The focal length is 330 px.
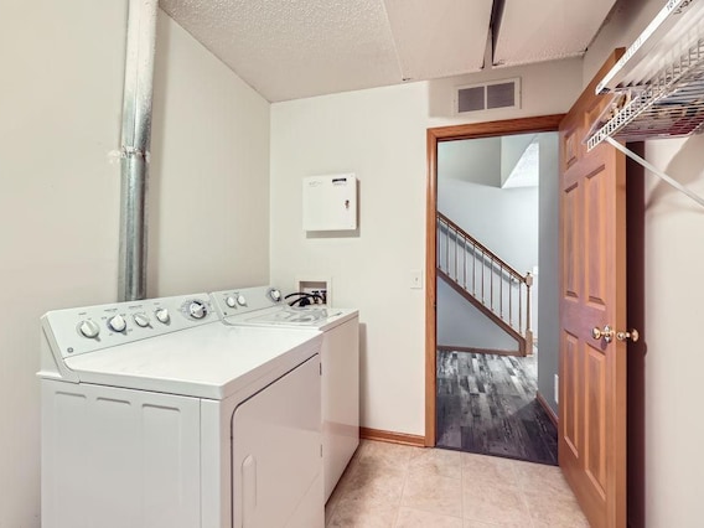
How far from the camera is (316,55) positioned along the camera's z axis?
1968 millimetres

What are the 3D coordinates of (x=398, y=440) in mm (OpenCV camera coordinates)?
(310, 1182, 2244)

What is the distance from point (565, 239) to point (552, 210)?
97 centimetres

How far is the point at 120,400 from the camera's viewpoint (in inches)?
35.1

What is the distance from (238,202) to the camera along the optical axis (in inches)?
85.8

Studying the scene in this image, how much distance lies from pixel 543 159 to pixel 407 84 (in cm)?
142

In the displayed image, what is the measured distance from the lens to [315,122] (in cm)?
244

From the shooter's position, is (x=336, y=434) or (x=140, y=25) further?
(x=336, y=434)

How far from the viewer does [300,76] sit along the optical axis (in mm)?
2188

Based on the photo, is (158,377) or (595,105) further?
(595,105)

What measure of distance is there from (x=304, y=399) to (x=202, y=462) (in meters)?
0.47

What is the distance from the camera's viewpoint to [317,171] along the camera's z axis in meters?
2.43

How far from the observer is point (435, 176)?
7.16 feet

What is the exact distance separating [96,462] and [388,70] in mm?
2317

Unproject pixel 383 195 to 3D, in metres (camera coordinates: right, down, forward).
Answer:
(0.21, -0.47, 2.29)

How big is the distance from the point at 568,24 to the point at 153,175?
2.01 meters

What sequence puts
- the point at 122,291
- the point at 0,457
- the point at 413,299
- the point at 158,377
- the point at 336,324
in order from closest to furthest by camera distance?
the point at 158,377 → the point at 0,457 → the point at 122,291 → the point at 336,324 → the point at 413,299

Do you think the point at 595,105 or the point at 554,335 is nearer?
the point at 595,105

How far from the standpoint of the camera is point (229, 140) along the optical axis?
2.10 meters

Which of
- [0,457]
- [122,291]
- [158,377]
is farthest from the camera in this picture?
[122,291]

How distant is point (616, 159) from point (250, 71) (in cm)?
204

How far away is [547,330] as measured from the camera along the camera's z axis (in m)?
2.75

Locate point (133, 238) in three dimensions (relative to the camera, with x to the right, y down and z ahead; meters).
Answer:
(-0.91, -0.11, 1.39)
